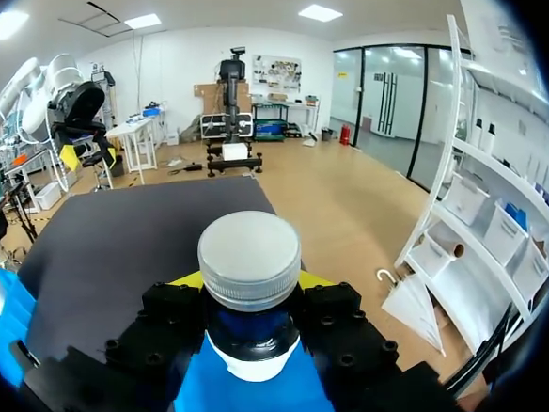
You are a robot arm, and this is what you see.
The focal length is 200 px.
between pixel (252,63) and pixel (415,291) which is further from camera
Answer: Ranking pixel (252,63) and pixel (415,291) by depth, the farther comes out as pixel (252,63).
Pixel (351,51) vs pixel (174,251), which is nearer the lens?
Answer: Between pixel (174,251) and pixel (351,51), the nearer to the camera turns out to be pixel (174,251).
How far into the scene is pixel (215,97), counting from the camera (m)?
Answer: Along the camera's viewing axis, pixel (215,97) is 3.29 metres out.
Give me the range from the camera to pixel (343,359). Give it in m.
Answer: The depth at pixel (343,359) is 0.05 metres.
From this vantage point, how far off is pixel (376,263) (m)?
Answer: The estimated depth of pixel (376,263) from the camera is 1.30 metres.
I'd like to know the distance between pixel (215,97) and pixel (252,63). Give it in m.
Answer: The estimated distance from pixel (252,63) to pixel (215,97) is 1.10 metres.
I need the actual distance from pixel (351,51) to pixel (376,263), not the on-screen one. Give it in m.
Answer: From pixel (351,51) to pixel (376,263) it is 4.41 metres.
